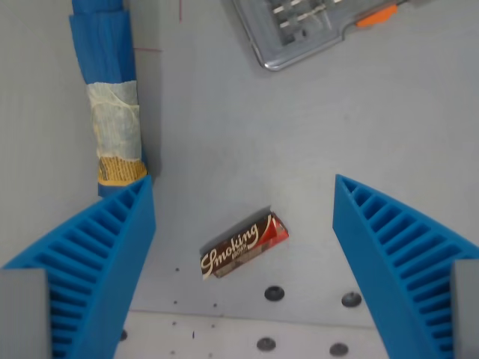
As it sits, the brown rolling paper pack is 1 in tall.
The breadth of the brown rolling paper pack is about 1 in.
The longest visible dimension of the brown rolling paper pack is 3 in.
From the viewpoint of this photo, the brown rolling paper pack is 14 in away.
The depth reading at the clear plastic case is 12 in.
